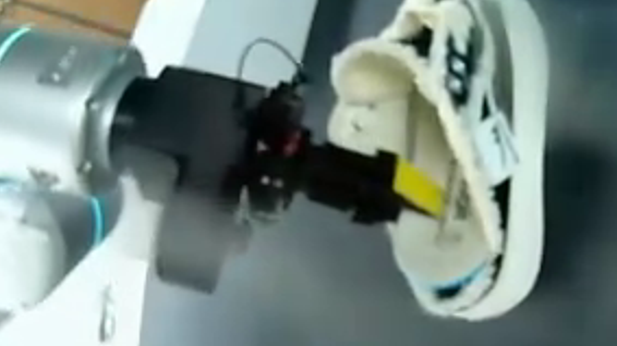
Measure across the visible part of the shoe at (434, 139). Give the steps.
Actual span ≈ 13.3 cm
Edges: (330, 137), (543, 143)
Span in pixels = √((543 − 330)² + (143 − 137)²) = 213 px
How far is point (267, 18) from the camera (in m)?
0.481
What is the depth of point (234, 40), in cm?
45.0
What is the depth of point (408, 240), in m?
0.282
